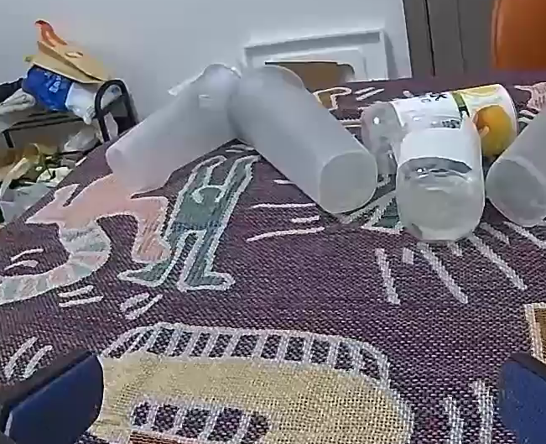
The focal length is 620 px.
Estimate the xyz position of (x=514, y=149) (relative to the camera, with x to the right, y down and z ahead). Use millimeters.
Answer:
(163, -48, 400)

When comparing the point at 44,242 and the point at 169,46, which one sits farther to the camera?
the point at 169,46

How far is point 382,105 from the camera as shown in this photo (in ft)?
1.637

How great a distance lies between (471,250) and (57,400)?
1.113ft

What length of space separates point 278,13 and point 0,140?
1.142m

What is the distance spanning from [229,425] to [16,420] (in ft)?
0.749

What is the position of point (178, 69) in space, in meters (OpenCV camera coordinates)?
(-0.319, -0.509, 2.038)

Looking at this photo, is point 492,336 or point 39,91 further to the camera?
point 39,91

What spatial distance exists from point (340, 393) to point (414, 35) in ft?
5.464

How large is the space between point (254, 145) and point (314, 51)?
1400 mm

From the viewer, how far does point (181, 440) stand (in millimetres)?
304

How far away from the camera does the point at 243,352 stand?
0.357 m

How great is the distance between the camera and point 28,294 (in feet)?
1.499

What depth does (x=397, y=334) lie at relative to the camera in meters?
0.344

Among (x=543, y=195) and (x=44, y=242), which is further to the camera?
(x=44, y=242)

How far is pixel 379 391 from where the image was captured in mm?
308

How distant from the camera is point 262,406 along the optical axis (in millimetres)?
315

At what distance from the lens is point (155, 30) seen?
6.521 feet

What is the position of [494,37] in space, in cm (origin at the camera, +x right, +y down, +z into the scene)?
(31.8, -26.6, 83.7)

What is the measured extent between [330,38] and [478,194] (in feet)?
5.155

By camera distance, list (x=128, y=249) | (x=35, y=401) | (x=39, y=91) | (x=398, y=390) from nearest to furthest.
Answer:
(x=35, y=401)
(x=398, y=390)
(x=128, y=249)
(x=39, y=91)

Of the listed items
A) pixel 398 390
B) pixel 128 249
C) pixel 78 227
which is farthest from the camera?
pixel 78 227

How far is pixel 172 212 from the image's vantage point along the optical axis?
52.7 cm
